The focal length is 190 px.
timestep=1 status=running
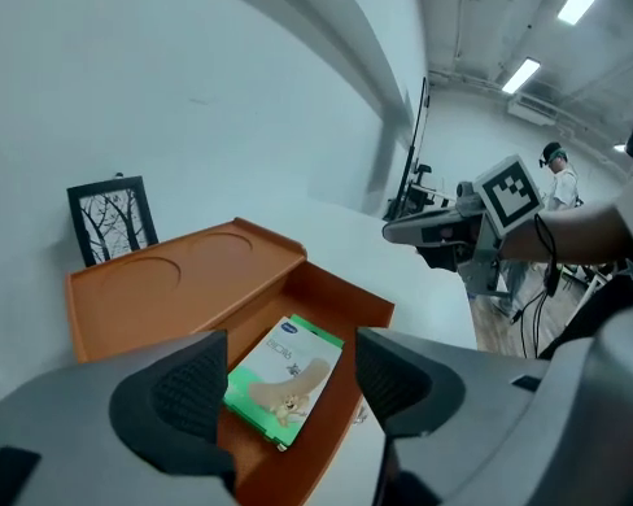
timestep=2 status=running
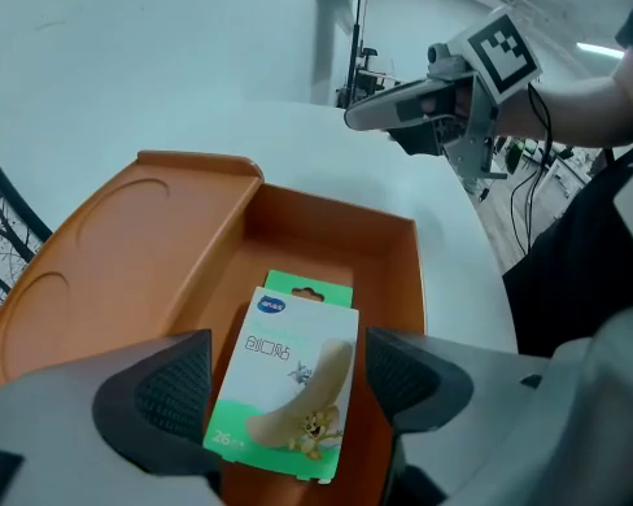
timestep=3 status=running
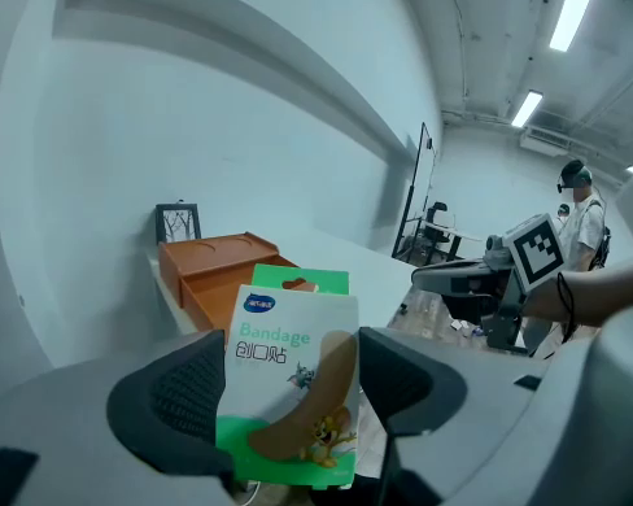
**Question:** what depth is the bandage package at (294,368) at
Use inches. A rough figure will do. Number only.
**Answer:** 3

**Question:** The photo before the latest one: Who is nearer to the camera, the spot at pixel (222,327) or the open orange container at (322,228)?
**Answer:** spot at pixel (222,327)

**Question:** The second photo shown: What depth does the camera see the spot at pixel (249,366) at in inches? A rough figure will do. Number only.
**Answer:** 4

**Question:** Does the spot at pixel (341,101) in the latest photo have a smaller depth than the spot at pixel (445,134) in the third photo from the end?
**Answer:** yes

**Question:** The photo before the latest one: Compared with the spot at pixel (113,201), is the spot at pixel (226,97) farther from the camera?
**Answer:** yes

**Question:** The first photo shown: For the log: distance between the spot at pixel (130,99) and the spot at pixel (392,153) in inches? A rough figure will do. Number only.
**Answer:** 107

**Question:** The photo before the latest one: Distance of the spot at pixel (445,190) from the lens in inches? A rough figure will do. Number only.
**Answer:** 12

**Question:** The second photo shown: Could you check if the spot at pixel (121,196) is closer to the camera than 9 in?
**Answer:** yes

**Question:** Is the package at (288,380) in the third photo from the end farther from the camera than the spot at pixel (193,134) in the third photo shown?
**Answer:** no

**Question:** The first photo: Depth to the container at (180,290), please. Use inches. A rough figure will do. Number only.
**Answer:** 6

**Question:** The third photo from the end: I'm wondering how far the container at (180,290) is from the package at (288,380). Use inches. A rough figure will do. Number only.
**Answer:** 5

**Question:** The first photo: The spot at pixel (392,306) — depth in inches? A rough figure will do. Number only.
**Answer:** 9

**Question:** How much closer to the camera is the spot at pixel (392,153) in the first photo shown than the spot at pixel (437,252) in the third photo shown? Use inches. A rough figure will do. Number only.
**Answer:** 58

